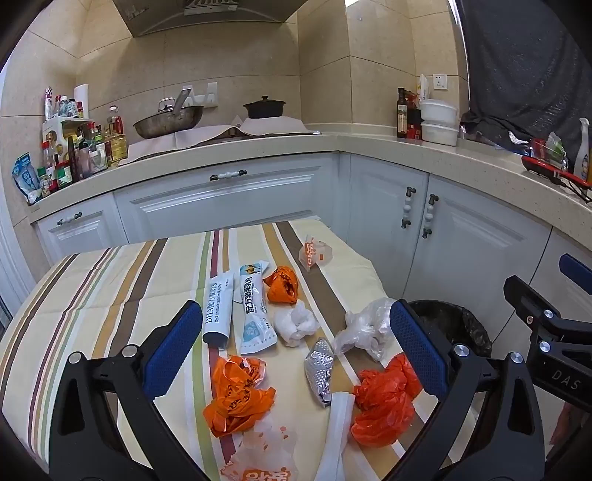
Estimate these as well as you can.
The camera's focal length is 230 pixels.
depth of the white tube seen at <219, 311>
Options: 497 mm | 115 mm | 239 mm | 1034 mm
239 mm
Tell me whether the point at <253, 258> is closer to the camera than the black pot seen at <265, 107>.
Options: Yes | No
Yes
How far is the point at <243, 333> from me, looking through this camera?
Options: 151 mm | 367 mm | 235 mm
235 mm
How far is the striped tablecloth seen at <111, 289> away from the black pot seen at <265, 107>?
Options: 198 mm | 418 mm | 94 mm | 881 mm
881 mm
What distance is the small orange wad seen at <282, 285> from the camera at?
Options: 1287 mm | 269 mm | 123 mm | 588 mm
269 mm
